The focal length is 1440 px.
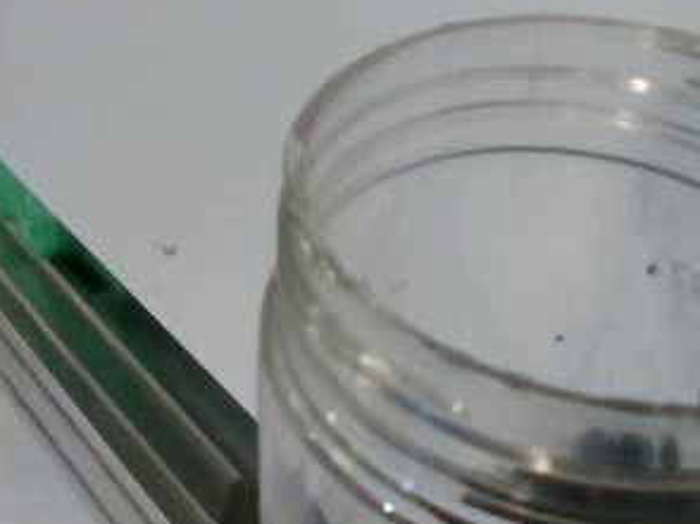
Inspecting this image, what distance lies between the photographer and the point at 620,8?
33.8cm

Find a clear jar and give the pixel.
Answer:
(598,367)

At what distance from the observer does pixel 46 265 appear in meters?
0.862

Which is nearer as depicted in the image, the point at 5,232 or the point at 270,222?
the point at 270,222

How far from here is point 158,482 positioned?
27.52 inches

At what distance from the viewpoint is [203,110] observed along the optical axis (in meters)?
0.517

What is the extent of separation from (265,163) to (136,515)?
0.284 meters

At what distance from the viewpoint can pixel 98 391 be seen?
75.6 centimetres

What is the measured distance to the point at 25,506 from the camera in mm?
794

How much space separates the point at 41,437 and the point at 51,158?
0.236m

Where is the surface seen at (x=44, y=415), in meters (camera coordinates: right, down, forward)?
(-0.171, 0.086, 0.794)

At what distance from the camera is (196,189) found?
538mm

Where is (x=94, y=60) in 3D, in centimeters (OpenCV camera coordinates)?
(-10.5, -8.3, 58.6)

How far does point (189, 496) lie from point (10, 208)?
0.897 ft

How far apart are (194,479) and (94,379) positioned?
0.330 feet

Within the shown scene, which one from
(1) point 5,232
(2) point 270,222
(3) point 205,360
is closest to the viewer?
(2) point 270,222

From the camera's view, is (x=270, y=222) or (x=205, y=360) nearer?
(x=270, y=222)

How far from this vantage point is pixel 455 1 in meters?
0.385
